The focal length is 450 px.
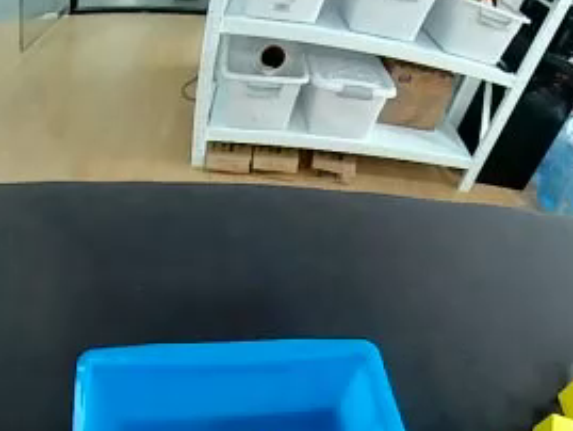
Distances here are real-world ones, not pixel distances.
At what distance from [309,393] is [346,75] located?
4.589ft

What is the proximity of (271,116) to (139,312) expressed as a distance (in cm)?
129.7

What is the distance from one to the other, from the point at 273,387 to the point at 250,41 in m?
1.337

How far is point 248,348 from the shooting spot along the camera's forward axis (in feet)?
0.766

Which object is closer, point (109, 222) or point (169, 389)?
point (169, 389)

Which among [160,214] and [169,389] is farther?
[160,214]

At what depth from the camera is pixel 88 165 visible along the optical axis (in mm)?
1580

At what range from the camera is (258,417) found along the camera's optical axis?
0.269 meters

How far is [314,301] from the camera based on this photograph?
0.349 m

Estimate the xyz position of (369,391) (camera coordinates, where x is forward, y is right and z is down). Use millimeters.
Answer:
(232, 43, 97)

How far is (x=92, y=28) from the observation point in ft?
8.146

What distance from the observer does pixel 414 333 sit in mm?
338

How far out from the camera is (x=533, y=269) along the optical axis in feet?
1.376

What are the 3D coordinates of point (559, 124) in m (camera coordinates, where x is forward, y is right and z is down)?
(1.630, 1.117, -0.428)

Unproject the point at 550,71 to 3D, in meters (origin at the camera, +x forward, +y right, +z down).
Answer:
(1.463, 0.965, -0.602)

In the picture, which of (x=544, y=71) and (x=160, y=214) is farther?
(x=544, y=71)

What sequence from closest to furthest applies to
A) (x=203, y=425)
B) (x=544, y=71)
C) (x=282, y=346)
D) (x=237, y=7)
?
1. (x=282, y=346)
2. (x=203, y=425)
3. (x=237, y=7)
4. (x=544, y=71)

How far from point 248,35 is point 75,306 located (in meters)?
1.185

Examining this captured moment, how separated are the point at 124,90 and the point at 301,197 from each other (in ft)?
6.019

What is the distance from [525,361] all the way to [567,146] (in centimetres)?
170.3

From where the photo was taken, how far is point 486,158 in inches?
69.46

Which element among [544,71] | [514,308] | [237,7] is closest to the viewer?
[514,308]

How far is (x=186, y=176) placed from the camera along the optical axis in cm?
161.7
